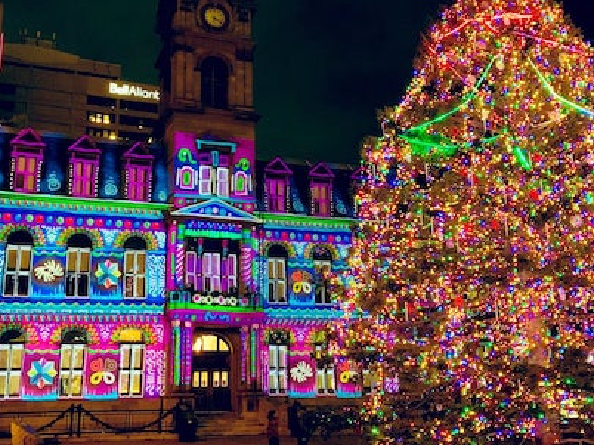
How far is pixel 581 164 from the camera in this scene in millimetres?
14129

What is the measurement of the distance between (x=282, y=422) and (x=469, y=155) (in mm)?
18488

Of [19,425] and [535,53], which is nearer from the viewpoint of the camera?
[535,53]

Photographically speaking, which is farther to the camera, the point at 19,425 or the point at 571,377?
the point at 19,425

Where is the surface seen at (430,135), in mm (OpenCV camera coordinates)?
(2963, -1937, 15810)

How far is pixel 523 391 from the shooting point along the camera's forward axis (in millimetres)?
12253

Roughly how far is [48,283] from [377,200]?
2082 centimetres

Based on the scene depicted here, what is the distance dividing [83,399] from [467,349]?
74.3 feet

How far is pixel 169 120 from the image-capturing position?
36137 millimetres

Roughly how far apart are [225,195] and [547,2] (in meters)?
21.8

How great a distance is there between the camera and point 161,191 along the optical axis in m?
35.1

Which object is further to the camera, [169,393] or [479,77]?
[169,393]

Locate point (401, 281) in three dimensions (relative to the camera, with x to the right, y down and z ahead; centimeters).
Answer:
(209, 118, 1434)

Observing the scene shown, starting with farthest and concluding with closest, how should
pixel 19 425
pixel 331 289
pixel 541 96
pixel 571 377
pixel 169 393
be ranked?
pixel 169 393
pixel 19 425
pixel 331 289
pixel 541 96
pixel 571 377

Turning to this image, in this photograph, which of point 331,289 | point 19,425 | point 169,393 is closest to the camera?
point 331,289

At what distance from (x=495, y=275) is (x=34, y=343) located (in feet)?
78.4

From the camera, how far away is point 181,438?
28515mm

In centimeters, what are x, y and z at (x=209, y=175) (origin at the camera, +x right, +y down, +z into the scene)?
(-437, -235, 3515)

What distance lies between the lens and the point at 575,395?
12227 millimetres

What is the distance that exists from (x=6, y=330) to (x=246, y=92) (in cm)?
1654

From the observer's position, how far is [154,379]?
3248cm

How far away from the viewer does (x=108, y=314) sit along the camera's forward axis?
32369mm

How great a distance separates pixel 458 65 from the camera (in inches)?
611
